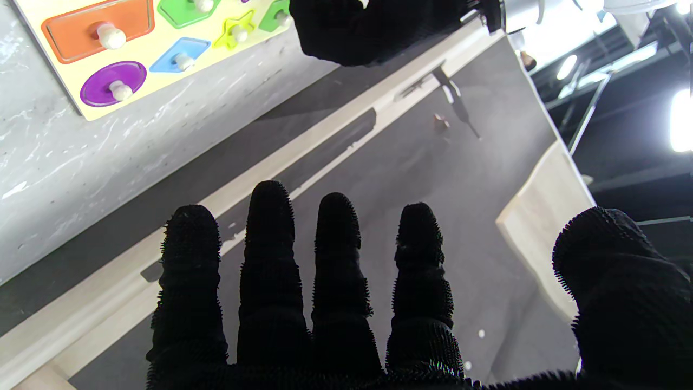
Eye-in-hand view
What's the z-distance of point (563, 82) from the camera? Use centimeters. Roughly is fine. around 433 centimeters
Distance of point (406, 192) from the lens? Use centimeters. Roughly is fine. around 75 centimeters
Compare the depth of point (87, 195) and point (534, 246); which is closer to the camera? point (87, 195)
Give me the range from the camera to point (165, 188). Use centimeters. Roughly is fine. around 50 centimeters
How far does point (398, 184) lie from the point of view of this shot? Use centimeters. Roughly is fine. around 74 centimeters
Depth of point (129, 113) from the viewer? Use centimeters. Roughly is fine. around 27 centimeters
